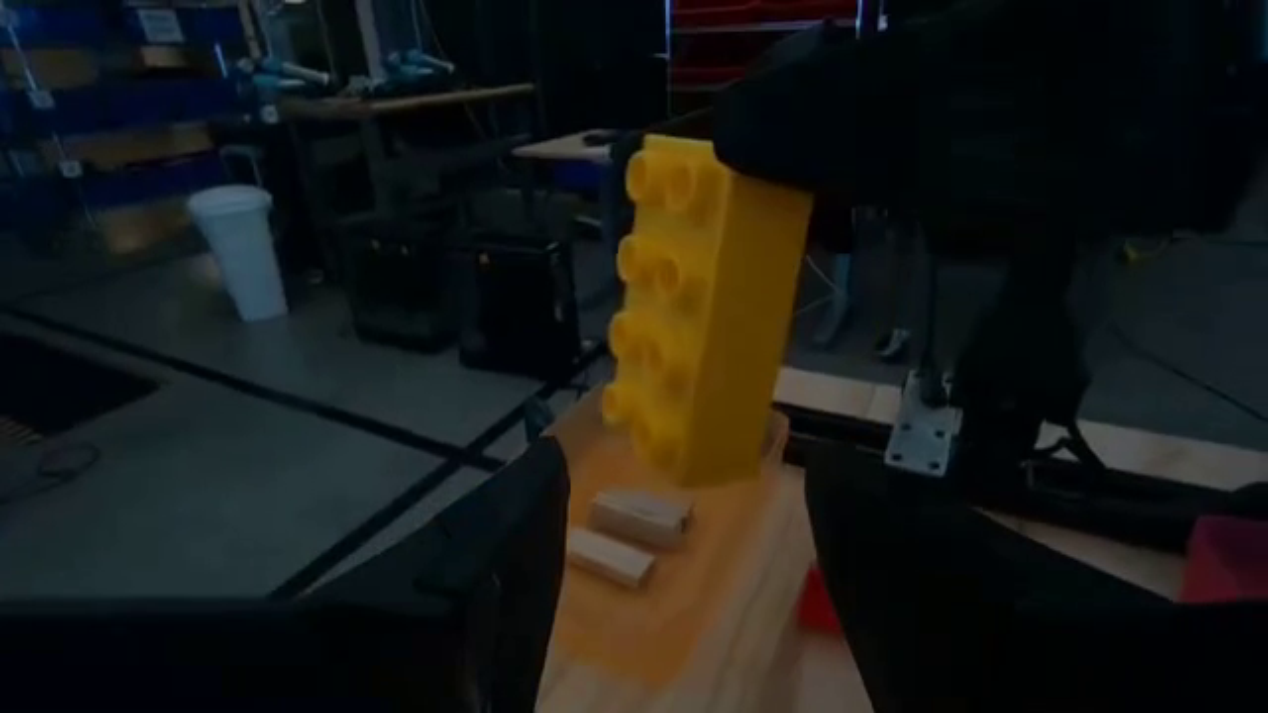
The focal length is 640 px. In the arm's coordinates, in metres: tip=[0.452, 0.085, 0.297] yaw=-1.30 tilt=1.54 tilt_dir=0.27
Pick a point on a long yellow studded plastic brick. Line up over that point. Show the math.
Long yellow studded plastic brick: pixel (698, 300)
Where the gripper would land: below the image
Error right in the image ~ 0.002 m
Error up in the image ~ 0.013 m
Image right, in the arm's axes = (cos(yaw), sin(yaw)) = (cos(-1.30), sin(-1.30)) = (0.267, -0.964)
Image up, in the arm's axes = (-sin(yaw), cos(yaw)) = (0.964, 0.267)
Move = error right * image right + error up * image up = 0.002 * (0.267, -0.964) + 0.013 * (0.964, 0.267) = (0.013, 0.002) m
Target = tip + move = (0.452, 0.085) + (0.013, 0.002) = (0.465, 0.087) m
Distance to move = sqrt(0.013**2 + 0.002**2) = 0.013 m
Lined up before moving (within 0.02 m)? 0.013 < 0.02, so yes
